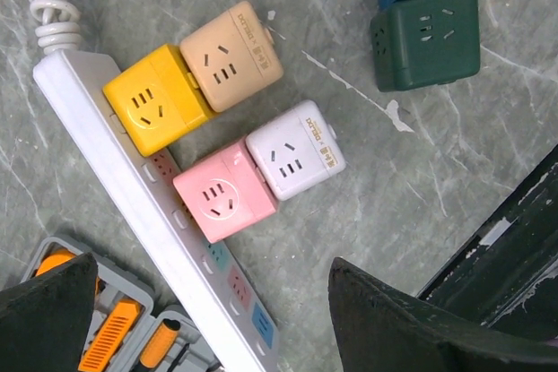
Query: Would at least one of these be false in the camera view: 'the yellow cube plug is left of the gripper', 'the gripper is right of the yellow cube plug'?
Result: no
Query: Consider two statements: the pink cube at (228, 197) is to the right of the socket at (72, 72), and the pink cube at (228, 197) is to the left of the socket. Which statement holds, the first claim or the second claim?
Result: the first claim
Query: If you covered the half of the photo that doesn't show the yellow cube plug, which half would stay visible, right or left?
Result: left
Query: If paper is unrolled rightward across the image from beyond both, which of the pink cube at (228, 197) or the socket vanishes under it first?
Result: the socket
Query: With pixel rows counted downward from the top edge, which has the larger row number, the pink cube at (228, 197) or the socket?
Result: the pink cube
